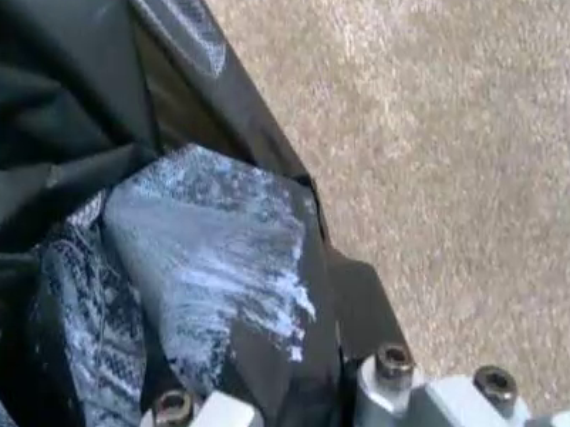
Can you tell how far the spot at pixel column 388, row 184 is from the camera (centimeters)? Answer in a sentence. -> The z-distance from the camera to the spot at pixel column 388, row 184 is 31.9 cm.
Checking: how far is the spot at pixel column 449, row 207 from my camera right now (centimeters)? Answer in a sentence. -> The distance between the lens and the spot at pixel column 449, row 207 is 30.7 cm.
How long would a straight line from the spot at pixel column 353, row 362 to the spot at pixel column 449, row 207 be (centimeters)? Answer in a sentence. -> distance from the spot at pixel column 353, row 362 to the spot at pixel column 449, row 207 is roughly 22.6 cm
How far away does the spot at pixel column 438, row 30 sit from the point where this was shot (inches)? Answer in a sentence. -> From the lens, the spot at pixel column 438, row 30 is about 12.7 in away.
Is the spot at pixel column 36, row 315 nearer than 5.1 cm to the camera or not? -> no
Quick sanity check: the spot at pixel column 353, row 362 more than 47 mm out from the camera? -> yes
